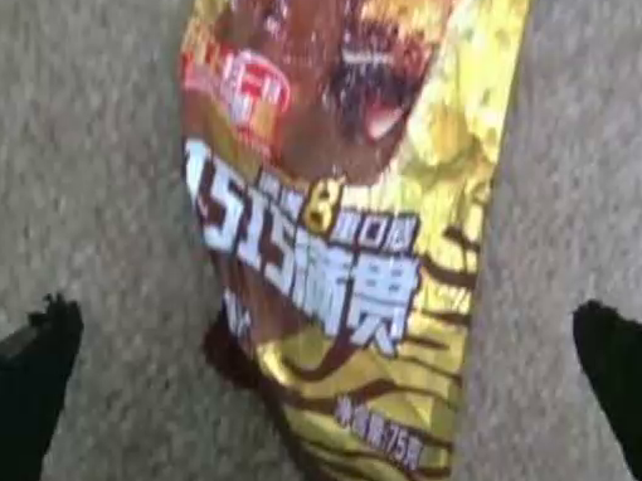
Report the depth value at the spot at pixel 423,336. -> 4.7 in.
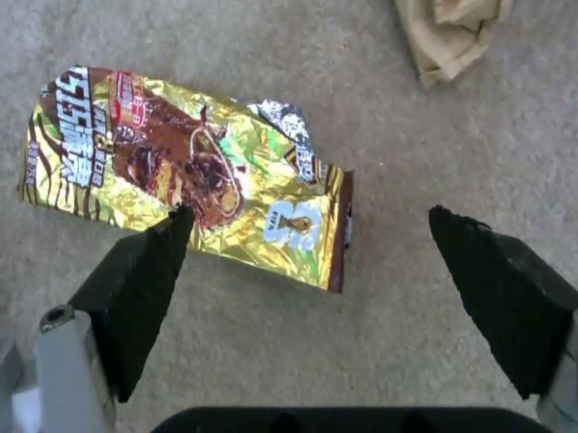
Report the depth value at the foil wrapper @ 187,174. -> 6.4 in.
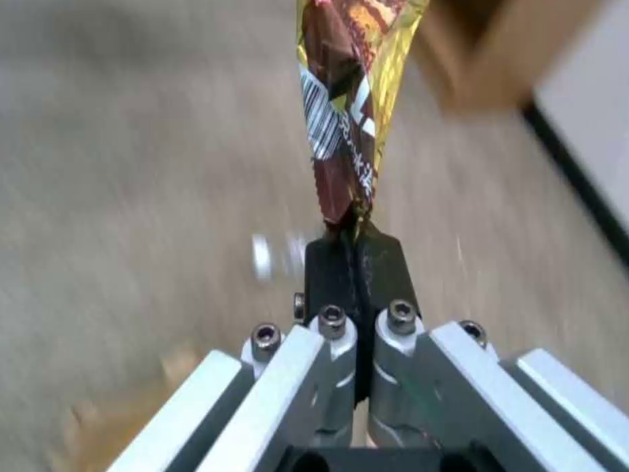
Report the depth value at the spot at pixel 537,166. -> 34.8 in.
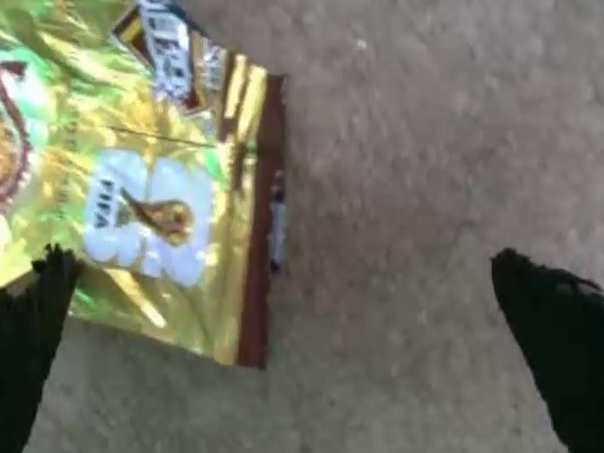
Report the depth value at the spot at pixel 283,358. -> 5.0 in.
